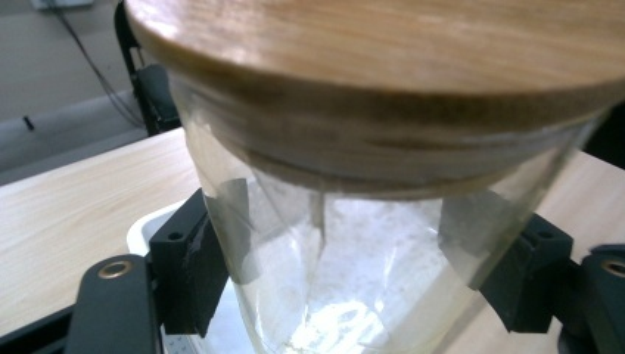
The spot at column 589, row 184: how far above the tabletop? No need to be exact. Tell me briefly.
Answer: It's 0 inches up.
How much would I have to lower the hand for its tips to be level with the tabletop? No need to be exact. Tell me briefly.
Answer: I'd estimate 7 inches.
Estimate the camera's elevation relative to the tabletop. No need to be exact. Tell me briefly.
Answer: It's 10 inches up.
